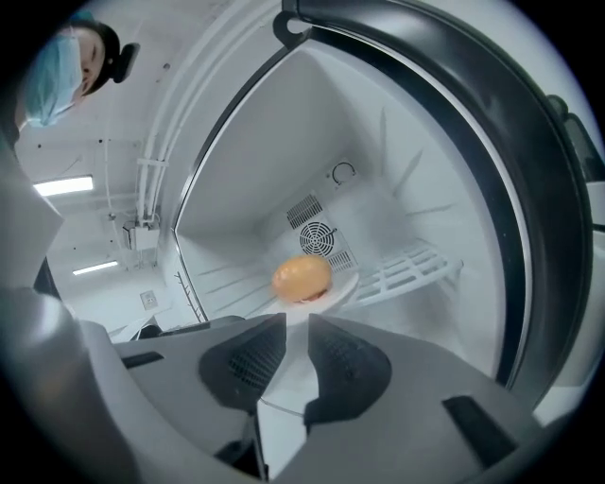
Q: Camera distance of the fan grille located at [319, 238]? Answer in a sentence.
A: The fan grille located at [319, 238] is at a depth of 31.3 cm.
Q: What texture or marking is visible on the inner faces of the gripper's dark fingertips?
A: A fine ridged or grid-like texture.
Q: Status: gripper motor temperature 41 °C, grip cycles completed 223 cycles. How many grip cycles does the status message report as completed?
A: 223 cycles
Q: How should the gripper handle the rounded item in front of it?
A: It should grasp the item gently and avoid squeezing it, as it may be soft or fragile.
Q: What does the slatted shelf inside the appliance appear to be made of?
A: It appears to be made of white plastic.
